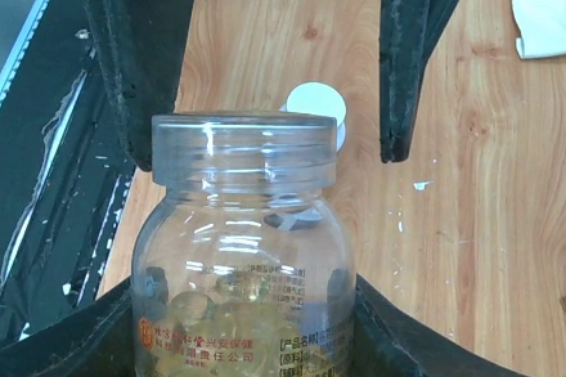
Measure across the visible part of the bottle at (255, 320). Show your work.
Actual span ~ 4.4 cm
Edges: (135, 320), (351, 320)
Span in pixels = 351 - 135 = 216 px
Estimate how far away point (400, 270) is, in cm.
37.8
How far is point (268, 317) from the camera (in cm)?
9.1
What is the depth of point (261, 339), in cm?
9.1
